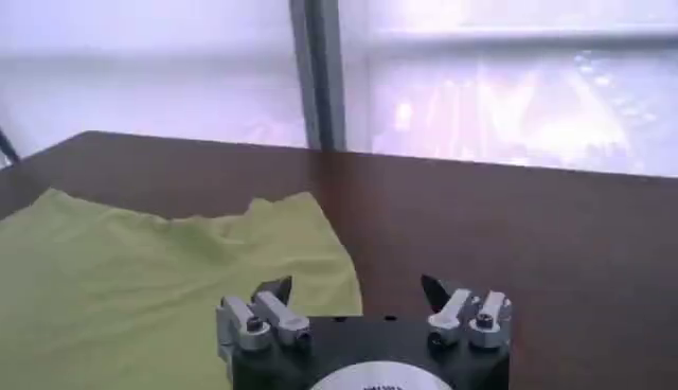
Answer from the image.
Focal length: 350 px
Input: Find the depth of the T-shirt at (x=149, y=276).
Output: 15.7 in
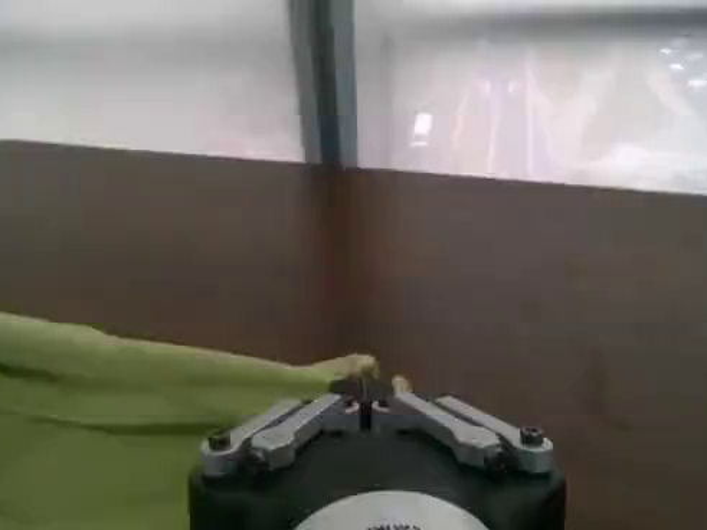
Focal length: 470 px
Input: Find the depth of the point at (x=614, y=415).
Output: 11.8 in
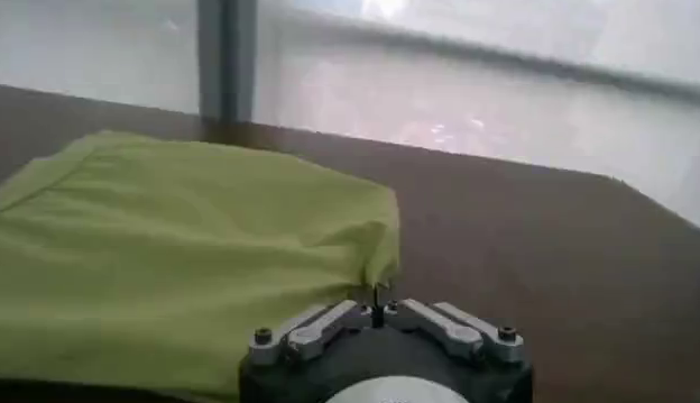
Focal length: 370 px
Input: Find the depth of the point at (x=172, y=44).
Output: 26.1 in
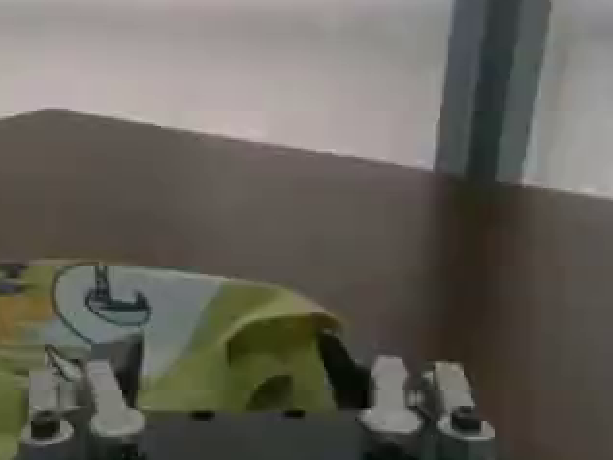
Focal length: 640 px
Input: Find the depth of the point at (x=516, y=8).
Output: 29.1 in
